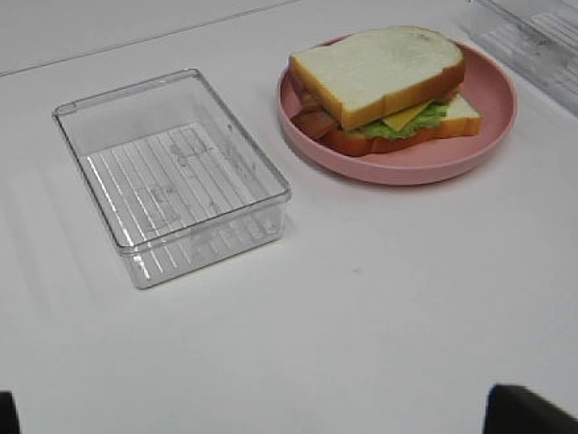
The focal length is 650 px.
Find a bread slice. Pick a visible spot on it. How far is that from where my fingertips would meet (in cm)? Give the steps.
Where the fingertips would meet: at (249, 433), depth ≈ 12.1 cm
Bread slice: at (374, 73), depth ≈ 55.4 cm
Ahead = object depth - fingertip depth = 55.4 - 12.1 = 43.3 cm
Right of the fingertips ≈ 10.6 cm
Down from the fingertips ≈ -19.1 cm
Distance = √(ahead² + right² + down²) = √(43.3² + 10.6² + (-19.1)²) = 48.5 cm
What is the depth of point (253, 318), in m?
0.457
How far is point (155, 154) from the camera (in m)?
0.583
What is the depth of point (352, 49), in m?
0.581
